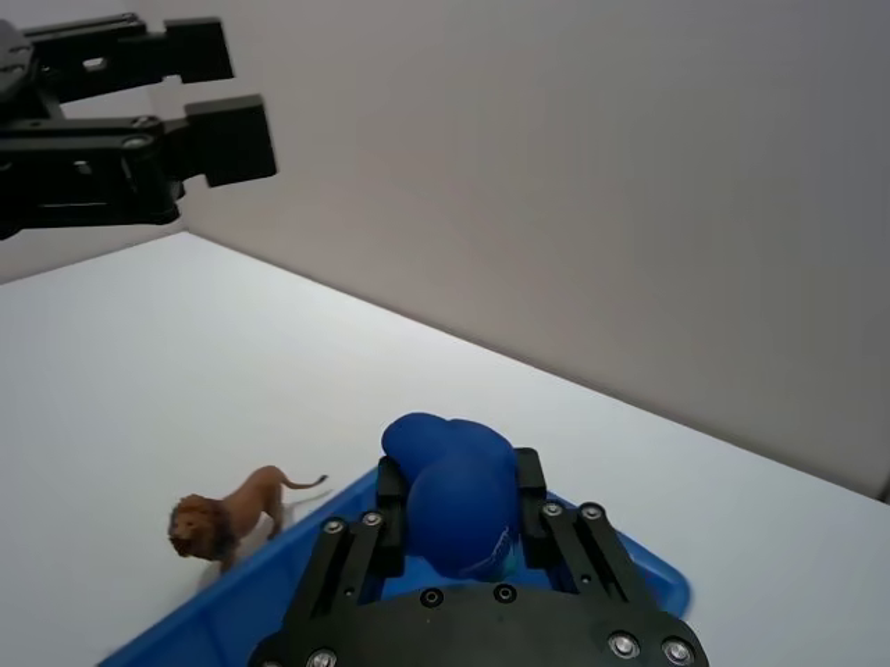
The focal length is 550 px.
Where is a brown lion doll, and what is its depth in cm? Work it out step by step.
Position in the image: (209, 527)
Endpoints: (178, 553), (285, 476)
Span in the image = √((285 − 178)² + (553 − 476)²) = 132 px
Physical span ≈ 7.9 cm
Depth = focal length × physical span ÷ span in the image = 550 × 7.9 ÷ 132 = 32.9 cm
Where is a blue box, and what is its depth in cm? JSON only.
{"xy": [214, 631], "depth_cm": 26.5}
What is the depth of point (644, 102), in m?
0.395
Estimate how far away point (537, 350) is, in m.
0.557
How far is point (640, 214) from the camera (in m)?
0.432
